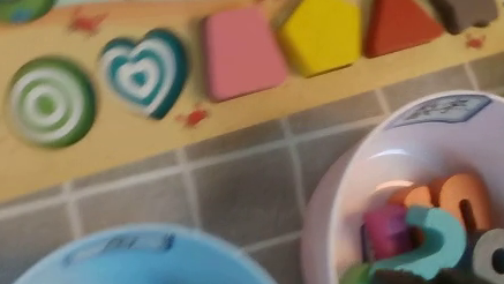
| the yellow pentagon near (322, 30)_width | 1.3 in. |
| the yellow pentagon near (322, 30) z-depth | 11.2 in. |
